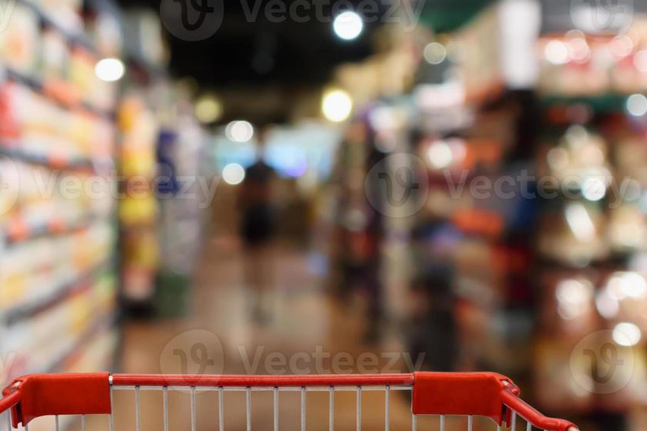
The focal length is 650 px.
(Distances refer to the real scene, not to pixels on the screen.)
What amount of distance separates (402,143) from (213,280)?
493 centimetres

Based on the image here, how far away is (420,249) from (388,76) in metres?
2.74

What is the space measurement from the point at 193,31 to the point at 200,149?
2.70m

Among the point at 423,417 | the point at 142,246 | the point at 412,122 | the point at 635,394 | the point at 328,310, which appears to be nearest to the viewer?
the point at 635,394

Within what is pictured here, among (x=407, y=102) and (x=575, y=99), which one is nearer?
(x=575, y=99)

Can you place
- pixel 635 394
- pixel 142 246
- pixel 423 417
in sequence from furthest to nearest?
1. pixel 142 246
2. pixel 423 417
3. pixel 635 394

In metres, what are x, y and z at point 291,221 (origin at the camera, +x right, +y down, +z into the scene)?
(-0.58, 0.11, 11.41)

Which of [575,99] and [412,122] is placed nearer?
[575,99]

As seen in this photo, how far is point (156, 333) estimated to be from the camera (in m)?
5.99

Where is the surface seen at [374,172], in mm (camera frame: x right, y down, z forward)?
(446, -393, 5983)

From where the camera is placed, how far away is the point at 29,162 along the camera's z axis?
351cm

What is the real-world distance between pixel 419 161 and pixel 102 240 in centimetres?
256

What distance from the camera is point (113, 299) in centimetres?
533

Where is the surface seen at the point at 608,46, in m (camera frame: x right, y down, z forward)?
(1.16, -0.70, 2.83)

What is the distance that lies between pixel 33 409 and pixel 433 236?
3.65 m

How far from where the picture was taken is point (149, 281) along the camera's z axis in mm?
6379

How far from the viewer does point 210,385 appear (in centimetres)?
103

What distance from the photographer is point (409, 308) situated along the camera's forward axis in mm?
4900

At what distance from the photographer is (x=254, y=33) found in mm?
9855

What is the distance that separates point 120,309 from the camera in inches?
215

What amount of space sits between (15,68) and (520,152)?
2473 millimetres

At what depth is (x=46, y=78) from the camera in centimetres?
367
